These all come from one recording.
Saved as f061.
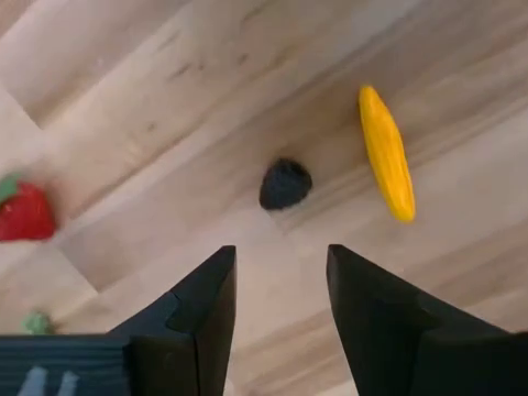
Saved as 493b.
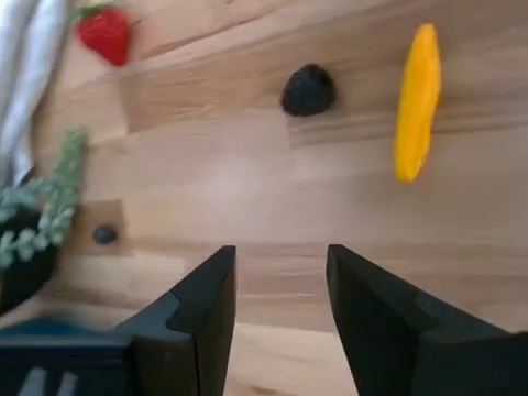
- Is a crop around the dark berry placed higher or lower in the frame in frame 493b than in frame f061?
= higher
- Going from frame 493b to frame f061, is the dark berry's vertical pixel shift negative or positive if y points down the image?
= positive
